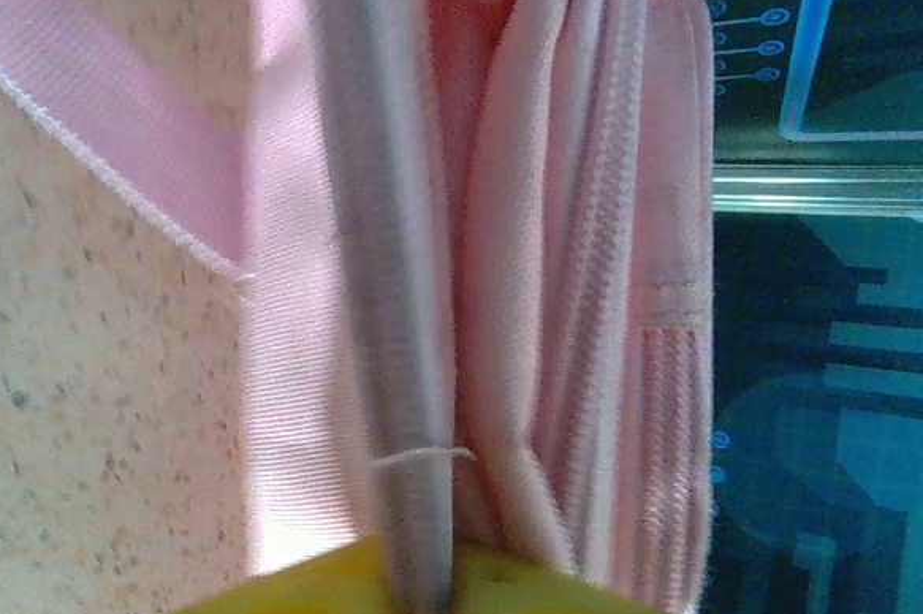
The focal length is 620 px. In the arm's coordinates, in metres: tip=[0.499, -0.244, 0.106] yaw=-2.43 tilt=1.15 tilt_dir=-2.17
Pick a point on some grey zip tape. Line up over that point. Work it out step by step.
Grey zip tape: pixel (385, 284)
Spot straight below the gripper: (49, 463)
Gap right in the picture ≈ -0.008 m (as if seen from straight overhead; perspective puts the point's pixel right of the landing spot)
Gap up in the picture ≈ 0.045 m
Picture right, in the arm's axes = (cos(yaw), sin(yaw)) = (cos(-2.43), sin(-2.43)) = (-0.757, -0.653)
Picture up, in the arm's axes = (-sin(yaw), cos(yaw)) = (0.653, -0.757)
Move = gap right · picture right + gap up · picture up = -0.008 · (-0.757, -0.653) + 0.045 · (0.653, -0.757) = (0.035, -0.029) m
Target = tip + move = (0.499, -0.244) + (0.035, -0.029) = (0.534, -0.273) m
Distance to move = √(0.035² + (-0.029)²) = 0.045 m
Lined up already (within 0.02 m)? 0.045 ≥ 0.02, so no
